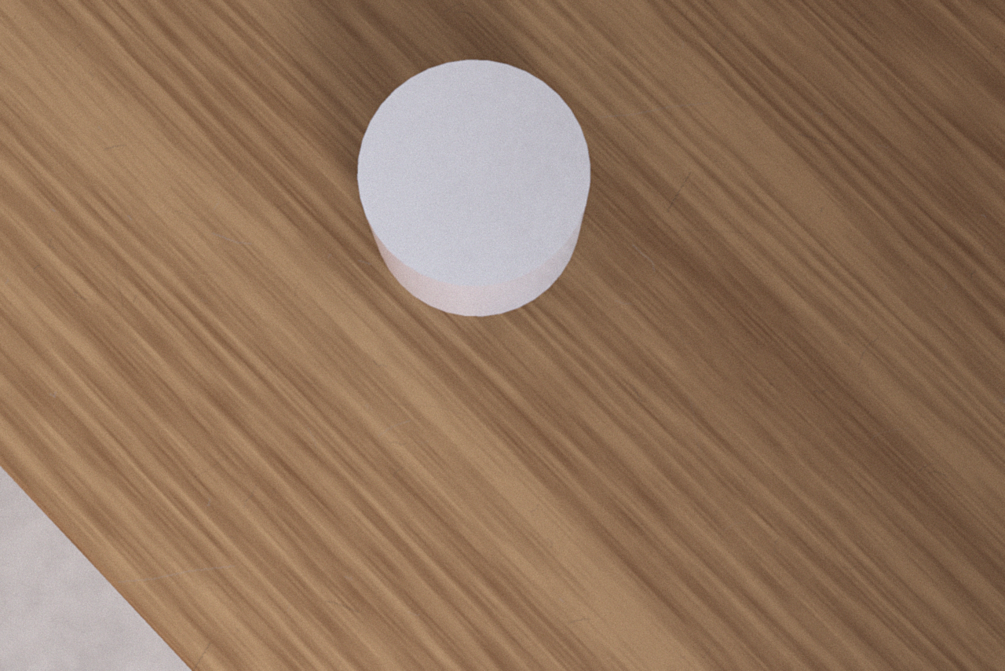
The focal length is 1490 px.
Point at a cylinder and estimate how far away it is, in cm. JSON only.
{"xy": [474, 185], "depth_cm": 34.6}
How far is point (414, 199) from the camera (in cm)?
34.5
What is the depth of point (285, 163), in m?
0.390
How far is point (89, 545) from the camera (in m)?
0.375
